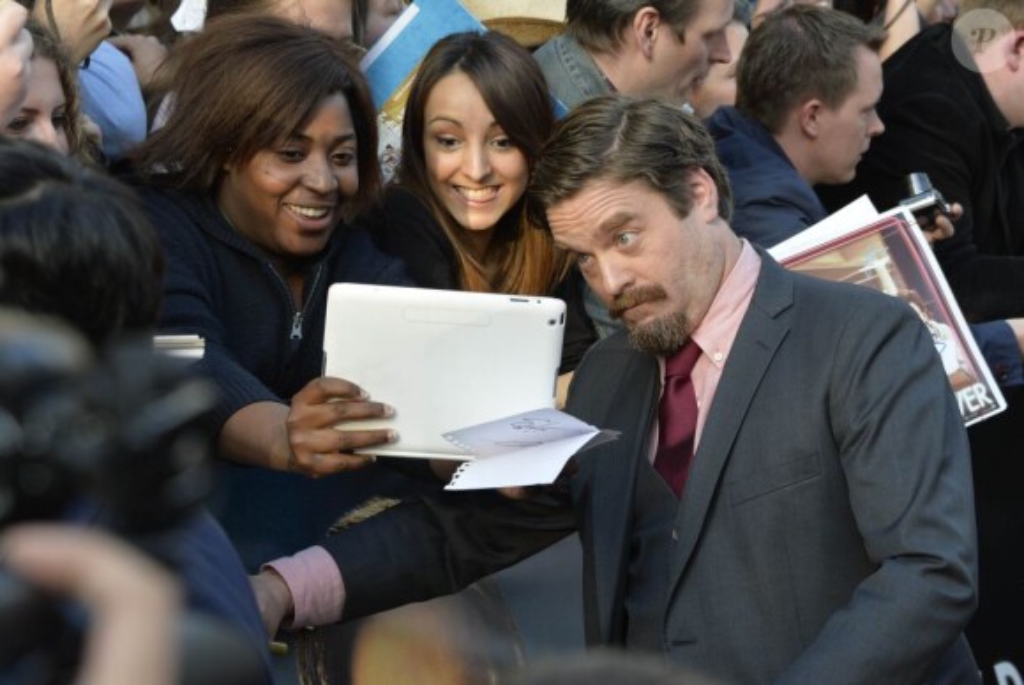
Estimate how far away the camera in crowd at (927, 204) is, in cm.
839.3
